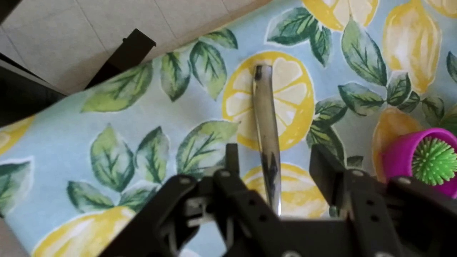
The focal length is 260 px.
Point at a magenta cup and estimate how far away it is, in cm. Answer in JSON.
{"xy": [400, 153], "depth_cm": 20.3}
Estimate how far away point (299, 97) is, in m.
0.205
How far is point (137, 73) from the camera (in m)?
0.176
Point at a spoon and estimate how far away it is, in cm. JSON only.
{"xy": [266, 124], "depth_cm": 19.0}
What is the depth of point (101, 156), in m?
0.167
